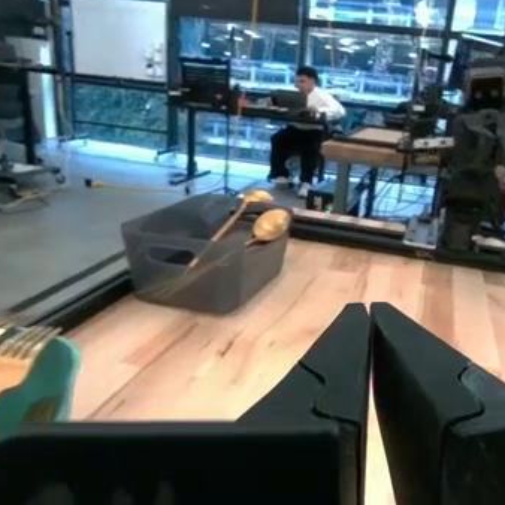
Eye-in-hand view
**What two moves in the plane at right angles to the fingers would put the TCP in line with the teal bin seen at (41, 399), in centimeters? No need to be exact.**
Left 18 centimeters; down 14 centimeters.

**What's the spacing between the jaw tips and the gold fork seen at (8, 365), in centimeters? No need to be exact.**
25 centimeters.

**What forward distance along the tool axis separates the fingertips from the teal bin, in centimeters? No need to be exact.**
15 centimeters.

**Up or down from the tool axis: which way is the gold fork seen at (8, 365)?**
Down.

